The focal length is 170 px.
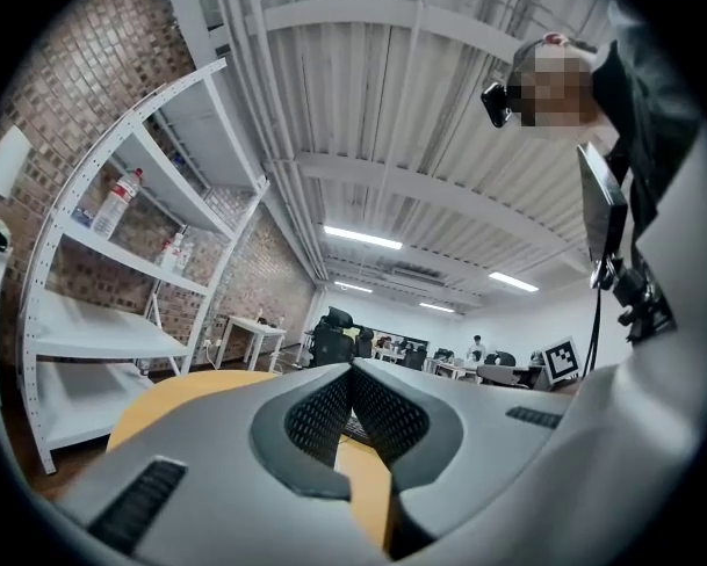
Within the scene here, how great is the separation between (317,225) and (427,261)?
2.276 m

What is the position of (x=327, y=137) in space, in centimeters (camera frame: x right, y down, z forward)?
(-27.7, -161.9, 159.0)

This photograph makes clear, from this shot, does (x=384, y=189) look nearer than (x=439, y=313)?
Yes

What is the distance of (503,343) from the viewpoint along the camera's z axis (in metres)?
3.373

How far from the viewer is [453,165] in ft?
5.128

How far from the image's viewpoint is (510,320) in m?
3.380

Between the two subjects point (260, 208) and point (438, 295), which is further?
point (438, 295)

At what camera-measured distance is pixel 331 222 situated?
3208 millimetres

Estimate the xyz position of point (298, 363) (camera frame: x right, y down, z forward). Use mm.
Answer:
(-1108, 1659, 3320)

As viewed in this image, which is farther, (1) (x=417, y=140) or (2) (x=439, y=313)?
(2) (x=439, y=313)

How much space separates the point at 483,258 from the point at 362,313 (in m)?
3.227

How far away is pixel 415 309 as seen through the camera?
4.860m

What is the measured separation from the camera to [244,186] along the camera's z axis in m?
1.079

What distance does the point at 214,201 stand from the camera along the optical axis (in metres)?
1.282

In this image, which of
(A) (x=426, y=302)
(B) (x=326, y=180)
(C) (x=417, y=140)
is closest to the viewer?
(C) (x=417, y=140)

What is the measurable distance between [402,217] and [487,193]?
126.2 centimetres

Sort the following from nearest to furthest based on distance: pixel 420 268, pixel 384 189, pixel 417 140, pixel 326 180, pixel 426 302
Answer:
pixel 417 140, pixel 384 189, pixel 326 180, pixel 420 268, pixel 426 302

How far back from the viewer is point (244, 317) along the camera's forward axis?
2290 mm

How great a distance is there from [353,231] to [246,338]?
2275 mm

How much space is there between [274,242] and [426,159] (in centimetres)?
242.8

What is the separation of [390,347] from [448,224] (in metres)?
3.133

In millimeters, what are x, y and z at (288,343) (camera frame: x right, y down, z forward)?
(-1726, 1636, 4378)

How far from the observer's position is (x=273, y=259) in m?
2.733
